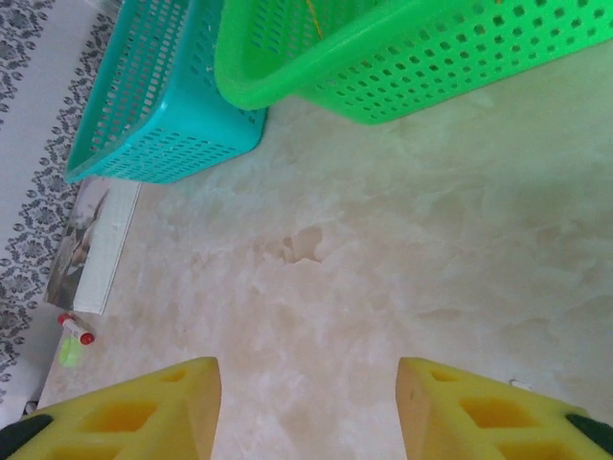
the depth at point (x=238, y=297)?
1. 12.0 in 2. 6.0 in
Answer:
1.
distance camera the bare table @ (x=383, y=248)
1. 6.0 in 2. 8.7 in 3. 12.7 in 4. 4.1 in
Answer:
2.
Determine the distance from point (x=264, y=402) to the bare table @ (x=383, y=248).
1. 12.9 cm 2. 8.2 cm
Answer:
1.
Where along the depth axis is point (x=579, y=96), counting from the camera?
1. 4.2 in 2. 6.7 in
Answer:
2.
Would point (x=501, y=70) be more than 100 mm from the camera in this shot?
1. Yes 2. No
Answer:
1.
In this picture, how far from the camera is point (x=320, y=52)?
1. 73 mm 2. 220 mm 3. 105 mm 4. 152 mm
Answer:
4.
